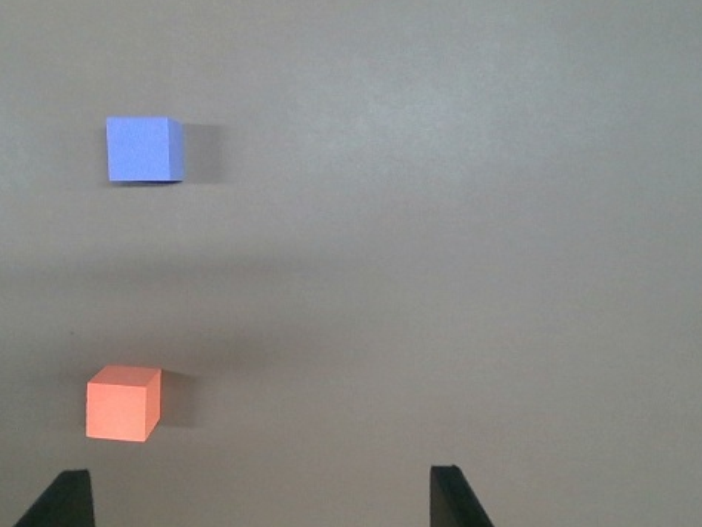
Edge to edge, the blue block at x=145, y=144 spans 7.3 cm.
